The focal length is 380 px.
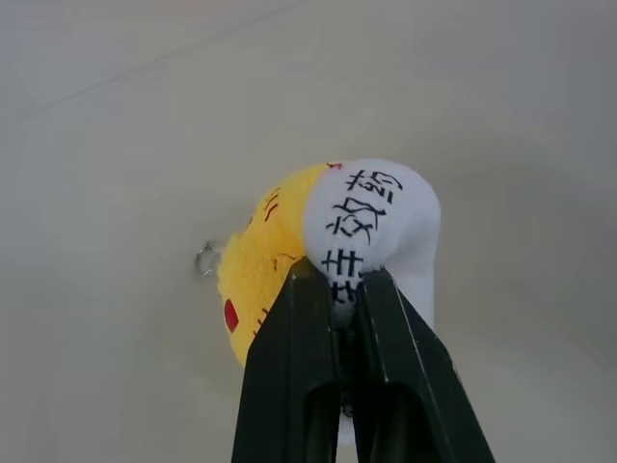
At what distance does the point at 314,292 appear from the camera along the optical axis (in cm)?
7.3

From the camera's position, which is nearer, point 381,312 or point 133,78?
point 381,312

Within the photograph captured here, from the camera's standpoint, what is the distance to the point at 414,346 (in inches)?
2.51

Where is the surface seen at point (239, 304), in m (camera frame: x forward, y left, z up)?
(0.119, 0.021, -0.022)

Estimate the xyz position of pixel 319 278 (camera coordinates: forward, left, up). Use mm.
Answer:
(77, -2, -9)

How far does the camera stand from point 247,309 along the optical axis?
0.114 meters

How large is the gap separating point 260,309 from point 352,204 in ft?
0.135

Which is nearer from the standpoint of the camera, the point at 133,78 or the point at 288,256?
the point at 288,256

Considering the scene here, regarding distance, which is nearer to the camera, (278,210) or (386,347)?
(386,347)

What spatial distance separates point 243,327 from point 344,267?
0.052 meters

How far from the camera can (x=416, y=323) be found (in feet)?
0.223

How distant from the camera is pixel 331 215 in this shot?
8.2 cm

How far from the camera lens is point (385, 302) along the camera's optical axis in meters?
0.070

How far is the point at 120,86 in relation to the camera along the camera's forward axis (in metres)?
0.243

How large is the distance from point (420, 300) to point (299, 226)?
0.131 ft

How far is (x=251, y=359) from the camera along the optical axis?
0.208ft

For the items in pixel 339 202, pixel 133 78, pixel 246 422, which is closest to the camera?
pixel 246 422

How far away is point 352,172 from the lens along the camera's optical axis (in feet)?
0.302

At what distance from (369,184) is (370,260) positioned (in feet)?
0.064

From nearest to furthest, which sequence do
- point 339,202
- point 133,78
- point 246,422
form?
point 246,422 < point 339,202 < point 133,78

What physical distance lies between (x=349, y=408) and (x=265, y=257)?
4.5 cm

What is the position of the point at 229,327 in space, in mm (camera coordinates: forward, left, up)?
(127, 26, -32)

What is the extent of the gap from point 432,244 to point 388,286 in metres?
0.028
